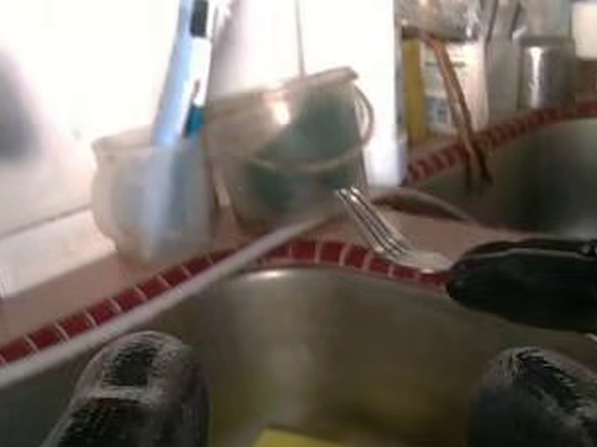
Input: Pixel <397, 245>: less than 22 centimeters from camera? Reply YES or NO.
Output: NO
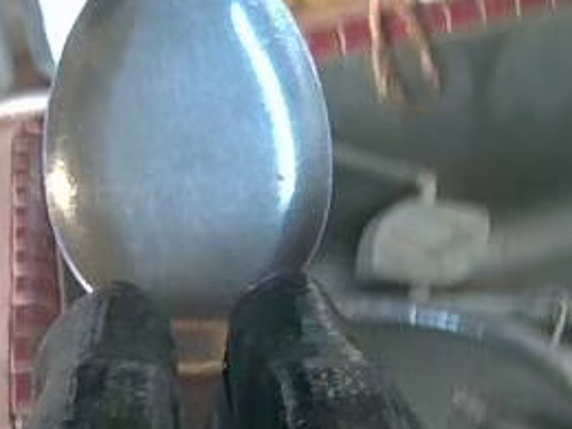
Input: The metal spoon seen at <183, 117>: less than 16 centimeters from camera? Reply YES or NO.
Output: YES
